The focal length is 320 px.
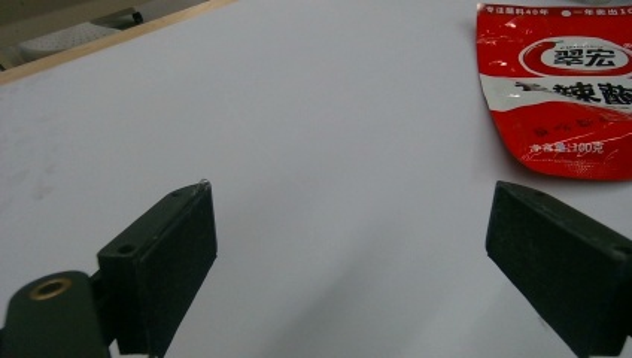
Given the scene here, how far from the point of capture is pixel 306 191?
201 millimetres

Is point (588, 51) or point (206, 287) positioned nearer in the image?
point (206, 287)

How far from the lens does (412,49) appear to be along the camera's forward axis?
30.5 cm

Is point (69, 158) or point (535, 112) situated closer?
point (535, 112)

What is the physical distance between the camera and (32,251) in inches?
7.26

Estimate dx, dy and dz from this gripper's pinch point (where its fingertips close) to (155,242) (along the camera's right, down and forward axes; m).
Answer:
(-0.043, 0.006, -0.047)

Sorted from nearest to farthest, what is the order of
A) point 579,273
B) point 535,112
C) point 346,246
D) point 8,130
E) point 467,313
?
point 579,273
point 467,313
point 346,246
point 535,112
point 8,130

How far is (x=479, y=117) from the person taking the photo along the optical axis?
0.772ft

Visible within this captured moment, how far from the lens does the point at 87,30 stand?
58.95 inches

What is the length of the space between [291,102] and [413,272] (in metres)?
0.163

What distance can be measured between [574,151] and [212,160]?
0.223 meters

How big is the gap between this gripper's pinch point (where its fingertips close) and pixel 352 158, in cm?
10.6

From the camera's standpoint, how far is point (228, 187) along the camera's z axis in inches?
8.16

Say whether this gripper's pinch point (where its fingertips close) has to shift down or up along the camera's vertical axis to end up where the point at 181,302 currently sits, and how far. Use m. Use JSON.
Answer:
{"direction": "down", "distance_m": 0.022}

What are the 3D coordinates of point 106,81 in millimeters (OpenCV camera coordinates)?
(-198, -92, 303)

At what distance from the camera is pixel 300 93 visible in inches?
10.63

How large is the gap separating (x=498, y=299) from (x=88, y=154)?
27.8 cm

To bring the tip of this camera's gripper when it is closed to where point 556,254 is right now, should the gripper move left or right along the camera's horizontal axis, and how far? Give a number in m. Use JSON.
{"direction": "right", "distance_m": 0.045}

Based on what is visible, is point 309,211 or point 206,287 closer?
point 206,287

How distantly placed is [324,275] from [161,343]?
10.3 cm

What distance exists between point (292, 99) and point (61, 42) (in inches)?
68.02

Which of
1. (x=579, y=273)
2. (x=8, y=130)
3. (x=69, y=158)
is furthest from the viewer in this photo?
(x=8, y=130)

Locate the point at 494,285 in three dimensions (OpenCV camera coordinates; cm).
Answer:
(8.6, 5.1, 15.5)

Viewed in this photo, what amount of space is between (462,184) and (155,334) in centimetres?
18.1

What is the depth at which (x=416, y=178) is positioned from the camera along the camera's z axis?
0.202 m

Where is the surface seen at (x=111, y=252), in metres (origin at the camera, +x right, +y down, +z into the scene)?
(-0.039, 0.014, 0.061)

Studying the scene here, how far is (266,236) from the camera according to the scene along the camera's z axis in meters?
0.182
